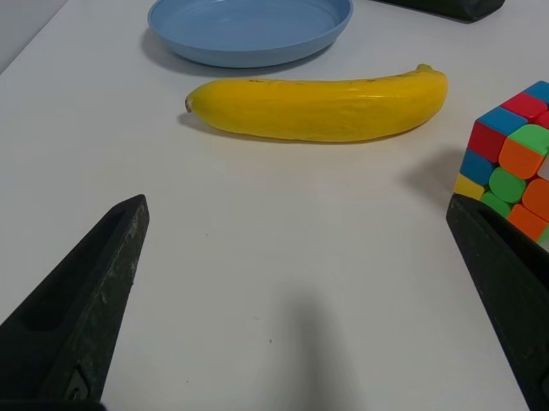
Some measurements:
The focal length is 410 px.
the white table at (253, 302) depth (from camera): 0.199 m
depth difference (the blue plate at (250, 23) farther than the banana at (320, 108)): 0.171 m
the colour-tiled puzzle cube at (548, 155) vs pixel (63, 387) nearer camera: Pixel (63, 387)
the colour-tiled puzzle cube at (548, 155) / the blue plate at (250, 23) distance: 0.340 m
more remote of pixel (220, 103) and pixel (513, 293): Pixel (220, 103)
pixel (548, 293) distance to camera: 0.083 m
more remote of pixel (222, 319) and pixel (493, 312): Pixel (222, 319)
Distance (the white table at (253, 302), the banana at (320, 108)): 0.137 m
